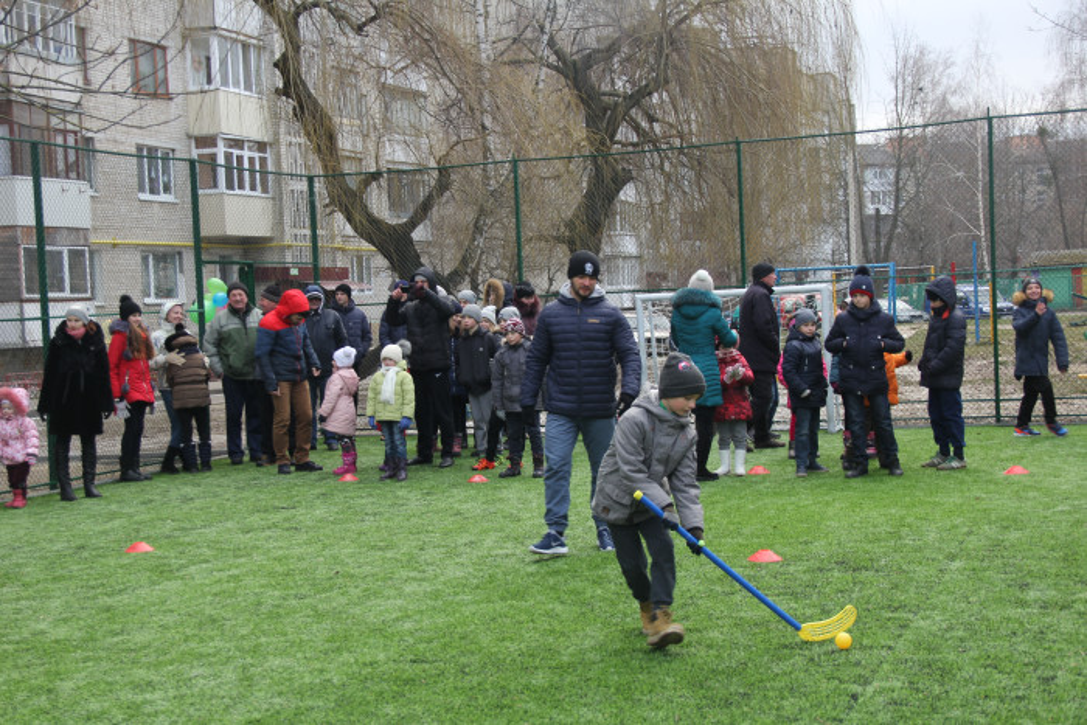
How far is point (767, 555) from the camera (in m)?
6.406
